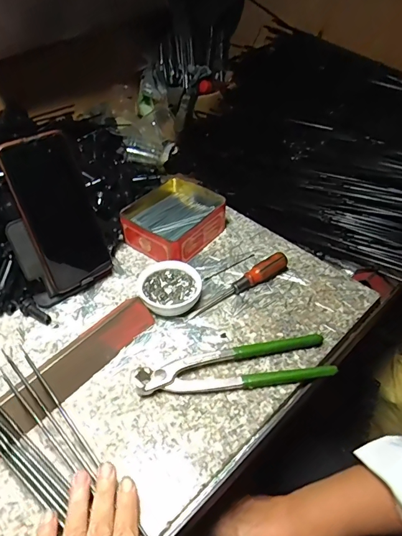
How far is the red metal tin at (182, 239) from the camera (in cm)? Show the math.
Opposite edges: (119, 219), (225, 219)
True span parallel to the image plane ≈ 14.5 cm
Span in pixels = 225 - 119 = 106 px
Focal length ≈ 400 px
Depth = focal length * true span / span in pixels = 400 * 14.5 / 106 = 54.7 cm
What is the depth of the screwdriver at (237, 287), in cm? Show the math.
Opposite edges: (187, 317), (287, 257)
True span parallel to the image plane ≈ 13.8 cm
Span in pixels = sqrt((287 - 187)^2 + (317 - 257)^2) = 117 px
Depth = focal length * true span / span in pixels = 400 * 13.8 / 117 = 47.2 cm
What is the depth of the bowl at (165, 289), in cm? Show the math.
Opposite edges: (137, 289), (201, 289)
True span parallel to the image plane ≈ 7.6 cm
Span in pixels = 201 - 137 = 64 px
Depth = focal length * true span / span in pixels = 400 * 7.6 / 64 = 47.5 cm
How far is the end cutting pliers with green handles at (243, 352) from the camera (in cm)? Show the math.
Opposite edges: (135, 373), (319, 346)
True span parallel to the image plane ≈ 18.8 cm
Span in pixels = sqrt((319 - 135)^2 + (373 - 346)^2) = 186 px
Depth = focal length * true span / span in pixels = 400 * 18.8 / 186 = 40.4 cm
